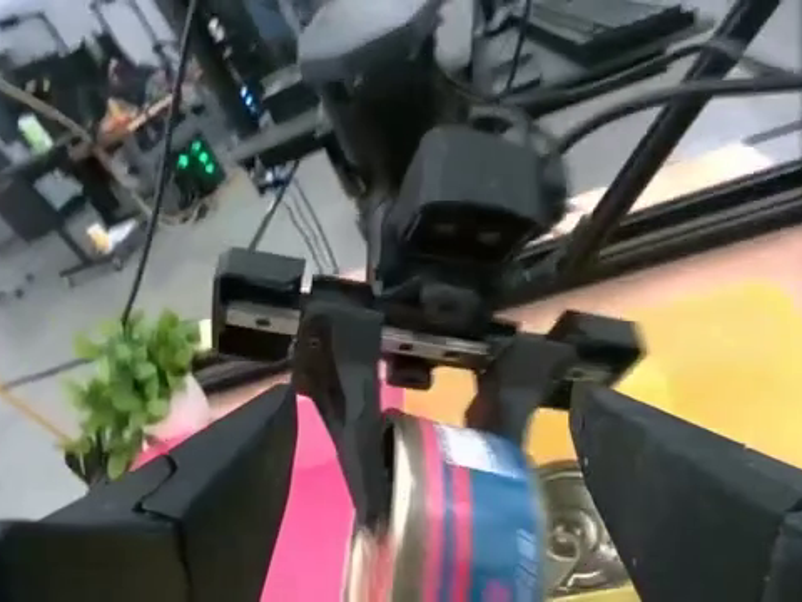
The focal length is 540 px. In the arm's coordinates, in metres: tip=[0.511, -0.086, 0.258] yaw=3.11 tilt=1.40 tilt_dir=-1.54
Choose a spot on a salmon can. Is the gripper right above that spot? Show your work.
Salmon can: at (455, 550)
Where the gripper would land: (519, 582)
Offset right in the picture ~ -0.013 m
Offset up in the picture ~ 0.007 m
Picture right, in the arm's axes = (cos(yaw), sin(yaw)) = (cos(3.11), sin(3.11)) = (-1.000, 0.032)
Picture up, in the arm's axes = (-sin(yaw), cos(yaw)) = (-0.032, -1.000)
Move = offset right * picture right + offset up * picture up = -0.013 * (-1.000, 0.032) + 0.007 * (-0.032, -1.000) = (0.013, -0.007) m
New position = tip + move = (0.511, -0.086) + (0.013, -0.007) = (0.524, -0.093) m
Length of the move = sqrt(0.013**2 + (-0.007)**2) = 0.015 m
Lined up (within 0.02 m)? 0.015 < 0.02, so yes
